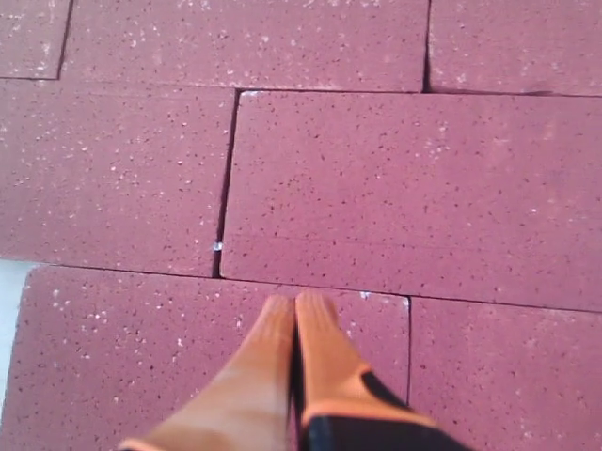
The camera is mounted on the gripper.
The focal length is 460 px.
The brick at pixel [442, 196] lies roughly 17 centimeters from the fingertips.
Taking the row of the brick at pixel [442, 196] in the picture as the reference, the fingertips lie below it.
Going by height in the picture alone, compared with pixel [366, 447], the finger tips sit higher.
